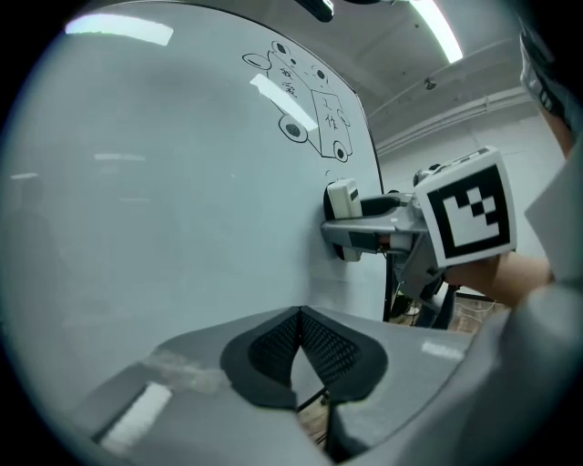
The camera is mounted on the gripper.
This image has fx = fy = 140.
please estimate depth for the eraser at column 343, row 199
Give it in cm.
15.7 cm
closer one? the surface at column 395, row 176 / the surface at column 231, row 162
The surface at column 231, row 162
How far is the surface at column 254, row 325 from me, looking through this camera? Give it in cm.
7.3 cm
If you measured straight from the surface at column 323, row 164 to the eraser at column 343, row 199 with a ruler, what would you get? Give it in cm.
9.3 cm
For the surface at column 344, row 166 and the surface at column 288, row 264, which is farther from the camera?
The surface at column 344, row 166
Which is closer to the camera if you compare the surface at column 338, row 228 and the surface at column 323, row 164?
The surface at column 338, row 228
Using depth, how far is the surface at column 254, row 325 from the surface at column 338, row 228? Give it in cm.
12.5 cm
